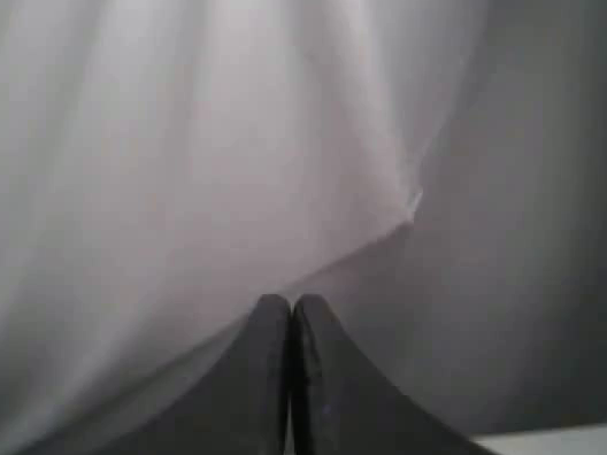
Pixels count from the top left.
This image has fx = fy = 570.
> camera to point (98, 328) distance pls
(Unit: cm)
Approximately 84.3 centimetres.
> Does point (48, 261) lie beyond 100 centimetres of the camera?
no
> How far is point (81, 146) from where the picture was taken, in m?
Approximately 0.771 metres.
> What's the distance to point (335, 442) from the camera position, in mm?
Point (335, 442) sits about 64 millimetres away.
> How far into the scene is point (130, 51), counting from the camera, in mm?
734 millimetres from the camera.
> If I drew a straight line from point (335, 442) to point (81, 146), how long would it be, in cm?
Somewhere around 78.4 centimetres.
